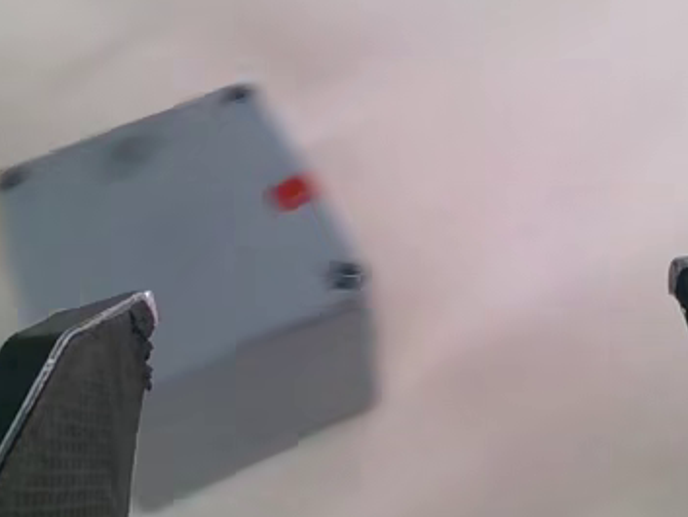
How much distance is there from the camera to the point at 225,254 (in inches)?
6.57

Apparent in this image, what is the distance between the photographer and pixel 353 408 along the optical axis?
0.650ft

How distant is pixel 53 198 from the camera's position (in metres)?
0.18

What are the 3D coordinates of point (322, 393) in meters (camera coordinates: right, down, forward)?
(-0.005, 0.032, 0.183)

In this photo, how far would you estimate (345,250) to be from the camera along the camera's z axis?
6.53 inches

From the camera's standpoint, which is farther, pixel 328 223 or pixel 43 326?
pixel 328 223

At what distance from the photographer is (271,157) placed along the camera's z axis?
0.597ft

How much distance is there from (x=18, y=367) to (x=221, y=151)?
116 mm

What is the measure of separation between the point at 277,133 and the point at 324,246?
0.119 ft

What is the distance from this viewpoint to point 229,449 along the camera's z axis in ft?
0.60

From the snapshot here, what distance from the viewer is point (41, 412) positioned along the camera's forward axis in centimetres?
7.0

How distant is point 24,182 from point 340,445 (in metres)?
0.10

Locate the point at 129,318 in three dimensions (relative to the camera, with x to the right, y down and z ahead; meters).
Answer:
(-0.027, 0.008, 0.098)

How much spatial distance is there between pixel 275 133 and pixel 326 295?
0.160 ft

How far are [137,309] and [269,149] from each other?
8.8 cm

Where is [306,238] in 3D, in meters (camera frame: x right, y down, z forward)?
(-0.008, -0.004, 0.168)

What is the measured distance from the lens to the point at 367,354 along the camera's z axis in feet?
0.59

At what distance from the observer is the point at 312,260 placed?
0.539 ft
